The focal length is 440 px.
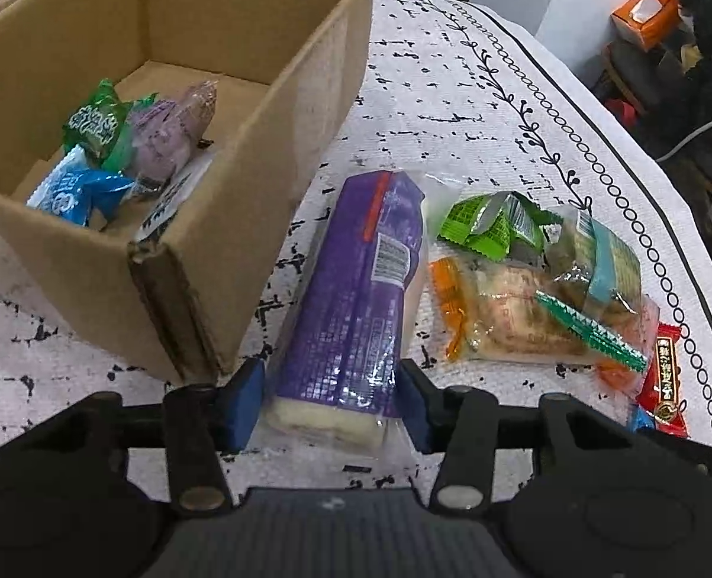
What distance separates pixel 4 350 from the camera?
0.140m

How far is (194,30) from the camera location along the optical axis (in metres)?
0.222

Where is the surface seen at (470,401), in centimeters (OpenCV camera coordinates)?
(2.6, 2.6, 9.5)

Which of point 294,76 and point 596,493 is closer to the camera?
point 596,493

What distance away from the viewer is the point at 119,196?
0.162 meters

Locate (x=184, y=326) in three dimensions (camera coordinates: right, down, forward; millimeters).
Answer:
(-40, 9, 96)

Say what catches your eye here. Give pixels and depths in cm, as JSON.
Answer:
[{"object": "blue packet", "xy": [79, 195], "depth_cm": 14.8}, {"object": "bright green packet", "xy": [490, 225], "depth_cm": 18.7}, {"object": "open cardboard box", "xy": [241, 41], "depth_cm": 22.5}, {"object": "tabletop", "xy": [454, 94], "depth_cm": 28.7}, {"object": "red bar", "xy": [664, 384], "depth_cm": 18.2}, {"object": "pale purple packet", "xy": [167, 139], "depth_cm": 15.8}]

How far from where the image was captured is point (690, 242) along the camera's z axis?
0.245 meters

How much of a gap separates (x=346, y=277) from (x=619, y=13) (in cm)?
87.2

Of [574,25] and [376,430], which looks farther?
[574,25]

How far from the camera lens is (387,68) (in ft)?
0.950

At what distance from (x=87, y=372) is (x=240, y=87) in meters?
0.186

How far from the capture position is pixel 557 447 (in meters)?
0.073

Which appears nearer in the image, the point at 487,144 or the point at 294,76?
the point at 294,76

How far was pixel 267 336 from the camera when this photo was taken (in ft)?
0.555

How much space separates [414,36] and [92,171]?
27.8 centimetres

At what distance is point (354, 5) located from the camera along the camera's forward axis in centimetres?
15.3

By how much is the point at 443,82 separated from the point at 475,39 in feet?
0.299
